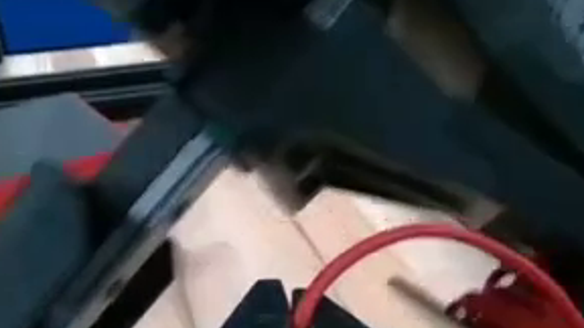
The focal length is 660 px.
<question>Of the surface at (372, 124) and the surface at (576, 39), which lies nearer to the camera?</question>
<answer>The surface at (372, 124).</answer>
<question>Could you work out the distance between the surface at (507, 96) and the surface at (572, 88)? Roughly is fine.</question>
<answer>1 cm.</answer>
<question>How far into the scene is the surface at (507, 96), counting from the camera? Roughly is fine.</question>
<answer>12 cm.</answer>
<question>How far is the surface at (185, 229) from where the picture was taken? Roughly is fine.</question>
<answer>40 cm.</answer>
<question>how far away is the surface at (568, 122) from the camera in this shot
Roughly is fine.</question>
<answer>11 cm.</answer>
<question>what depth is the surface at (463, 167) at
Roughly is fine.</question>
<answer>11 cm.</answer>
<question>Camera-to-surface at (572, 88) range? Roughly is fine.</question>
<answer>11 cm.</answer>
